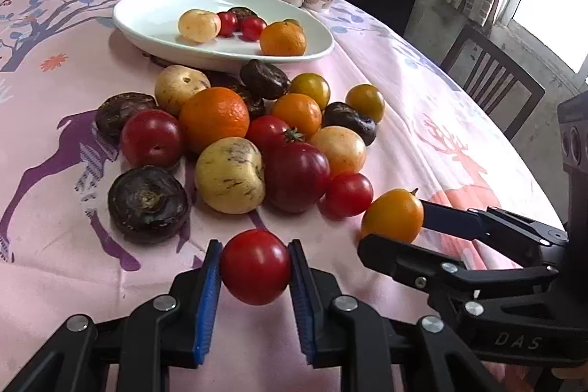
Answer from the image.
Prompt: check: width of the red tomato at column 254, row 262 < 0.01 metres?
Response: no

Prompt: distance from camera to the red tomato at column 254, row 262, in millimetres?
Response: 102 millimetres

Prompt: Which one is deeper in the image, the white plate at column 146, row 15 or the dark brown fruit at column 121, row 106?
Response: the white plate

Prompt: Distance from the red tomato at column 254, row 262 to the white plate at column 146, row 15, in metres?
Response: 0.326 metres

